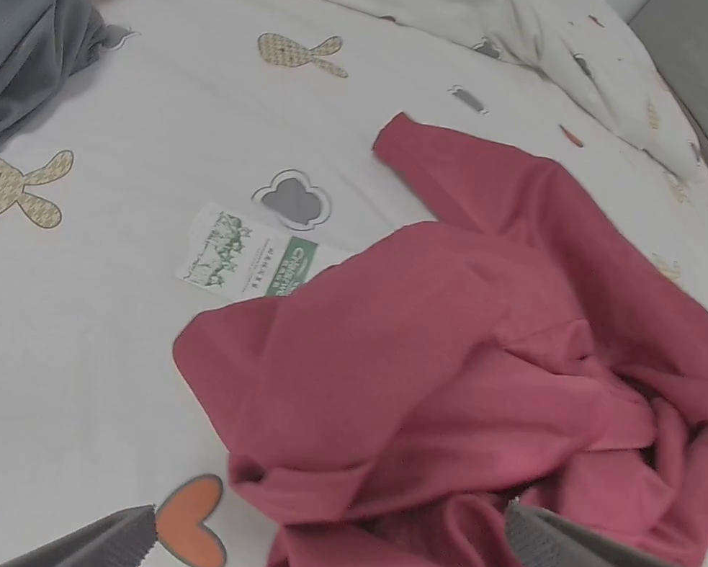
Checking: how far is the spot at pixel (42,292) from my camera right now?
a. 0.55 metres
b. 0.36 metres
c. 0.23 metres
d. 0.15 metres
d. 0.15 metres
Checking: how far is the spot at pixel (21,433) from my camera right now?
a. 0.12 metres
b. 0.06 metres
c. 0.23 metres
a. 0.12 metres
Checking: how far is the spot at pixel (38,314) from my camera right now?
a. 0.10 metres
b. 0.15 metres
b. 0.15 metres
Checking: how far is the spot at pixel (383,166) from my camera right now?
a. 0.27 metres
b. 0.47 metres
a. 0.27 metres
